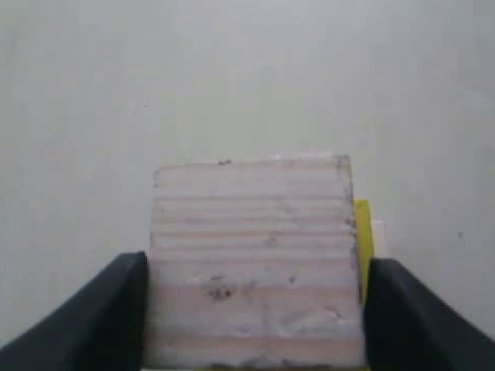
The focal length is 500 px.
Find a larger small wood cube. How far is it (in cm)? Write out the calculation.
Position in the image: (255, 266)
Endpoints: (251, 162), (254, 368)
Size in pixels = √((254 − 251)² + (368 − 162)²) = 206 px
True size ≈ 4.6 cm
Distance from the camera = focal length × true size ÷ size in pixels = 500 × 4.6 ÷ 206 = 11.2 cm
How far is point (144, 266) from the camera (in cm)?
11.3
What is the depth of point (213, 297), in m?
0.114
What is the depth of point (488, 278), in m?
0.282
